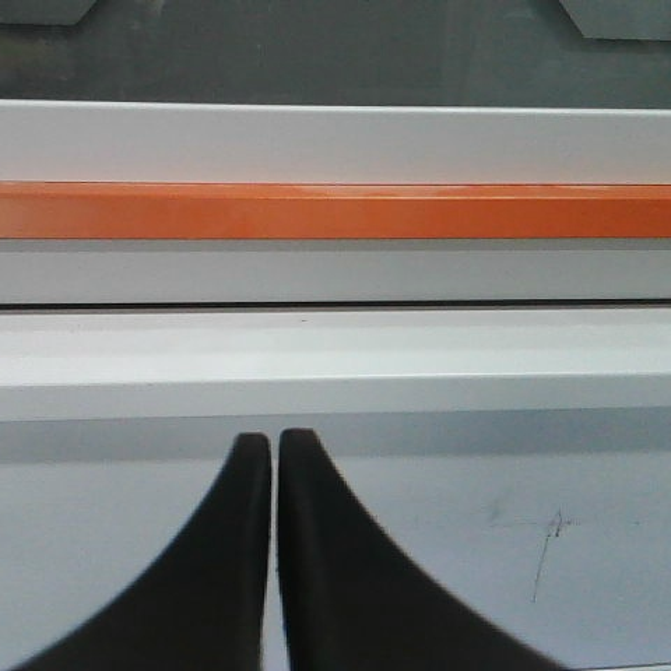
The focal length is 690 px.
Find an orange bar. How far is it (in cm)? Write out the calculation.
Position in the image: (291, 211)
Edge pixels: (290, 185), (290, 238)
Size in pixels = 238 - 185 = 53 px
Physical size ≈ 2.6 cm
Distance = focal length × physical size / size in pixels = 690 × 2.6 / 53 = 33.8 cm
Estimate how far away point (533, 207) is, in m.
0.330
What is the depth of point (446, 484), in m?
0.352
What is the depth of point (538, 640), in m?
0.398
